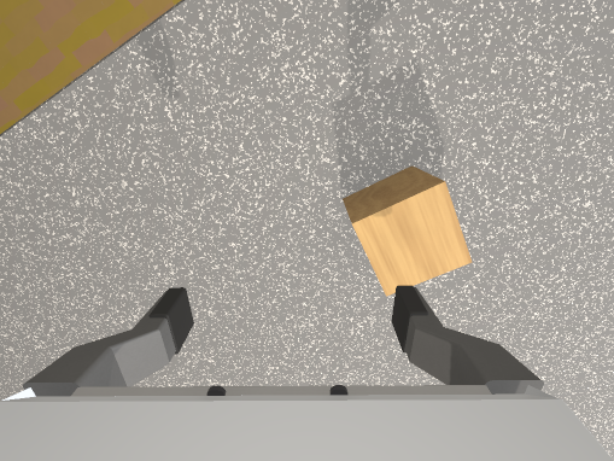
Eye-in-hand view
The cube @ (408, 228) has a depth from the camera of 159 millimeters.
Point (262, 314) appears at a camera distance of 248 millimeters.
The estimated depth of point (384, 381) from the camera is 275 millimeters.
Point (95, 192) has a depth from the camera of 210 millimeters.
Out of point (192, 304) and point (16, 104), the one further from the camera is point (16, 104).
